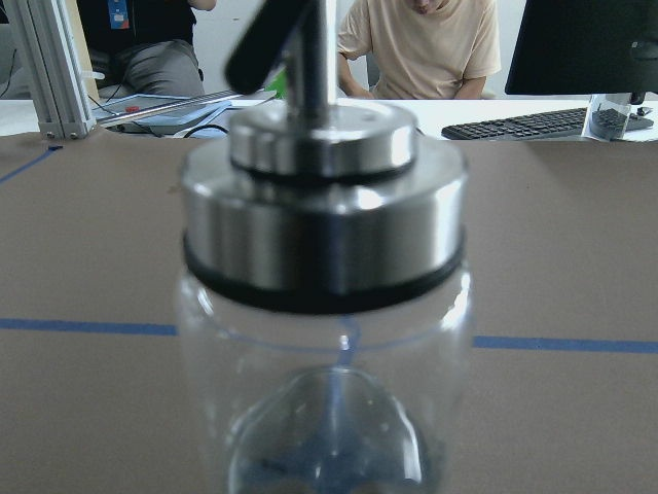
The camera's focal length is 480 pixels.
How much distance separates the camera from the scale located at (x=322, y=307) in millimeters? No scale in view, so I can't say.
What is the distance between the camera and the seated person located at (x=422, y=46) in millimeters? 1580 millimeters, roughly.
